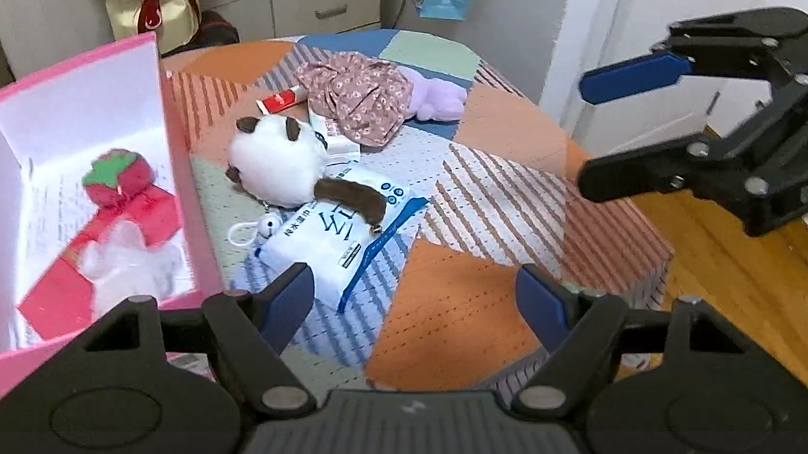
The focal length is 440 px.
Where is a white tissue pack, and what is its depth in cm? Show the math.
Location: (329, 236)
Endpoints: (308, 203), (375, 255)
Span in the image = sqrt((375 - 308)^2 + (255 - 203)^2) = 85 px
Real span ≈ 6.7 cm
Distance = focal length * real span / span in the image = 440 * 6.7 / 85 = 34.7 cm
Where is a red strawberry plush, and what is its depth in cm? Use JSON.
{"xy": [119, 173], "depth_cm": 31.7}
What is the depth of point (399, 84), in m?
0.40
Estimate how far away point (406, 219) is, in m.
0.36
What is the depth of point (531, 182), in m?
0.40
